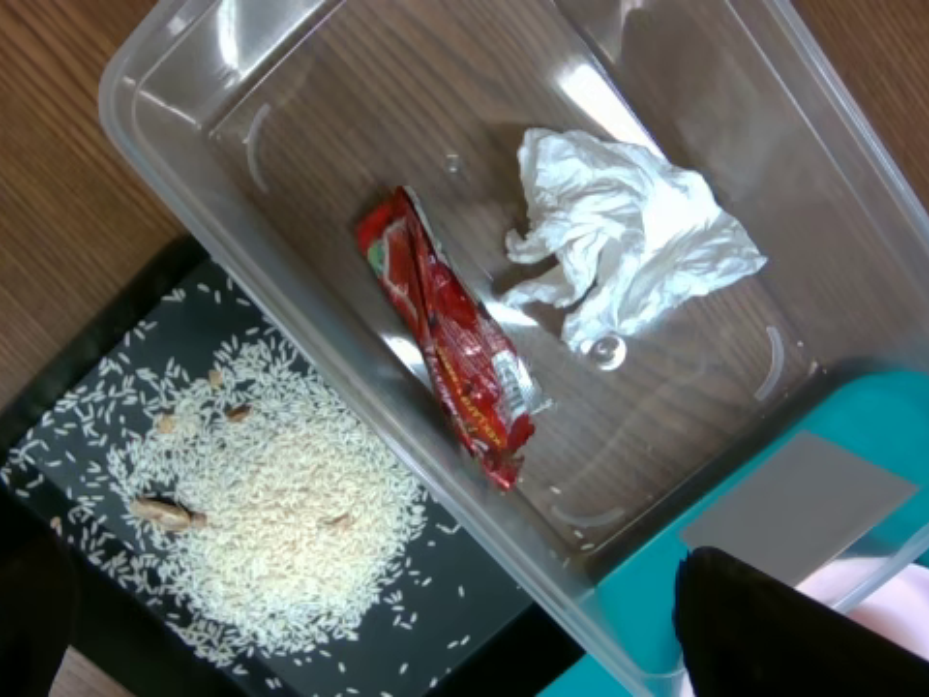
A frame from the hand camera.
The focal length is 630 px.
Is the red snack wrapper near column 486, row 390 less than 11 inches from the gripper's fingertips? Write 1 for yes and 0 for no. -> 1
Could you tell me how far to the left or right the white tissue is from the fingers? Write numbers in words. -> right four inches
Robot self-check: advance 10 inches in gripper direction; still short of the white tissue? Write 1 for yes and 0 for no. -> 0
